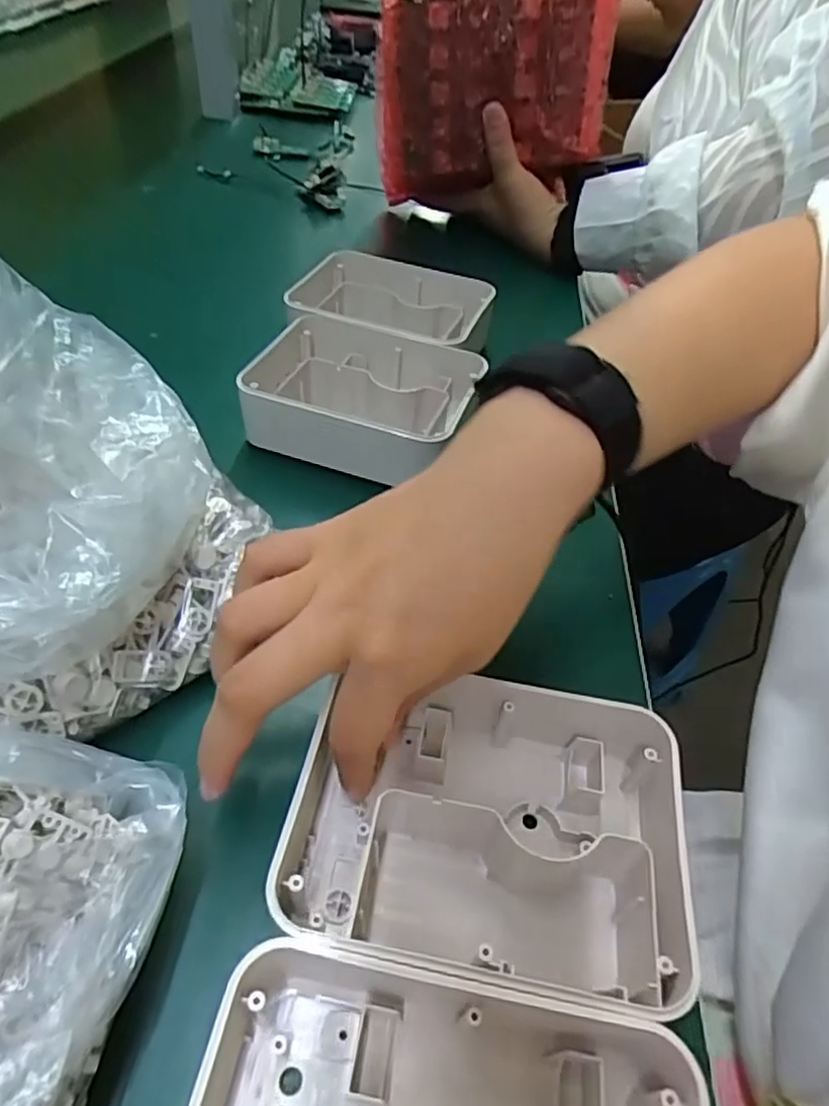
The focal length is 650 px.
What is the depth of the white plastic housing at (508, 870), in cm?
23.2
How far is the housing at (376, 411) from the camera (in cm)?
39.7
